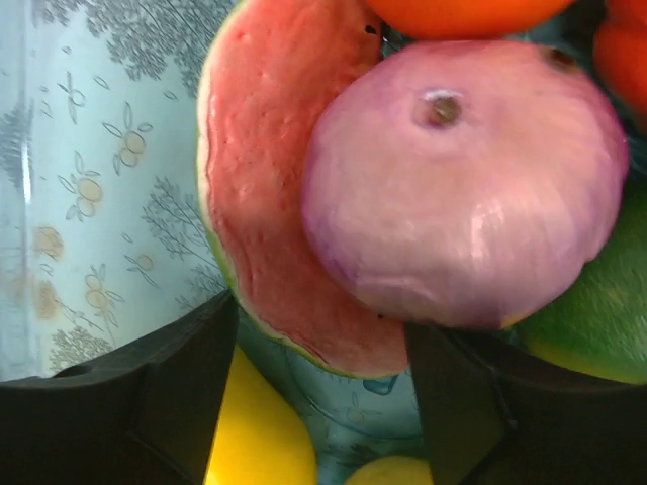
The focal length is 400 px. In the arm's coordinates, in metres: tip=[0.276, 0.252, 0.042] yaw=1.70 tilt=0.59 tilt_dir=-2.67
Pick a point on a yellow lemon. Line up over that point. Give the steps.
Yellow lemon: at (264, 447)
Spot straight below the gripper: (320, 298)
Error right in the image ~ -0.018 m
Error up in the image ~ -0.057 m
Image right, in the arm's axes = (cos(yaw), sin(yaw)) = (cos(1.70), sin(1.70)) = (-0.129, 0.992)
Image up, in the arm's axes = (-sin(yaw), cos(yaw)) = (-0.992, -0.129)
Move = error right * image right + error up * image up = -0.018 * (-0.129, 0.992) + (-0.057) * (-0.992, -0.129) = (0.059, -0.011) m
Goal = tip + move = (0.276, 0.252) + (0.059, -0.011) = (0.335, 0.241) m
Length of the move = sqrt(0.059**2 + (-0.011)**2) = 0.060 m
Lined up before the move (within 0.02 m)? 0.060 >= 0.02, so no
